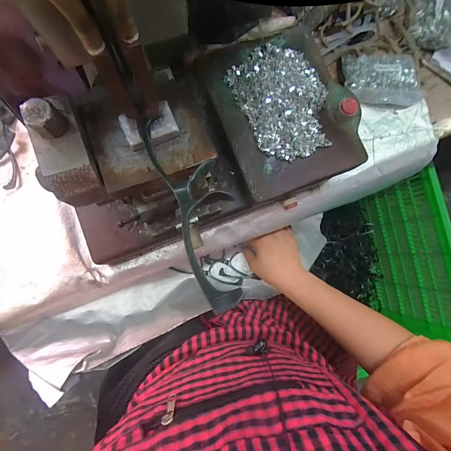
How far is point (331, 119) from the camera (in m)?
0.32
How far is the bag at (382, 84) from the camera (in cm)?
42.1
